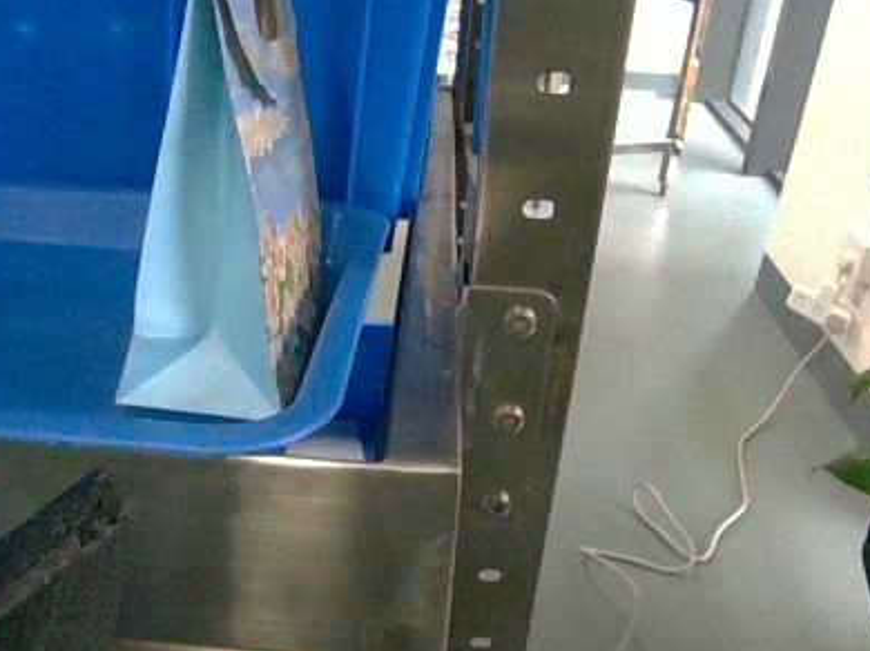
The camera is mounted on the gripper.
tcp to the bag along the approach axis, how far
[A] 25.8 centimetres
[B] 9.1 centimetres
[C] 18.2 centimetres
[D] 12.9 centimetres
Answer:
C
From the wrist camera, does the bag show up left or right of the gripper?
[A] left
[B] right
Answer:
A
